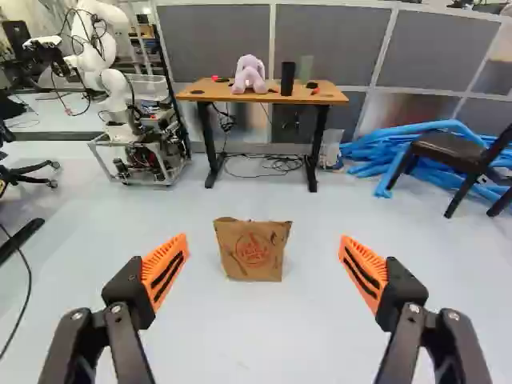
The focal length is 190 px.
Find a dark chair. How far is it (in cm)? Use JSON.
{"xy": [459, 152], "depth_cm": 118.0}
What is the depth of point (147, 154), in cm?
145.8
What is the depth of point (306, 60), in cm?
134.0
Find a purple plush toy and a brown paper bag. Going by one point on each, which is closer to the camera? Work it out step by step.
Purple plush toy: at (250, 73), depth ≈ 112.0 cm
Brown paper bag: at (254, 251), depth ≈ 93.4 cm
Comparison: 93.4 < 112.0
Closer to the camera: brown paper bag
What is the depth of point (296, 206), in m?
1.439
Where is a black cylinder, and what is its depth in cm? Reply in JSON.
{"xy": [288, 78], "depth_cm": 112.3}
